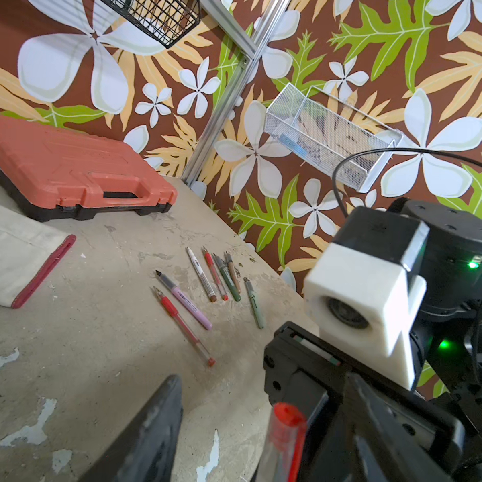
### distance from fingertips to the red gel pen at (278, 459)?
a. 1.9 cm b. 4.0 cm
a

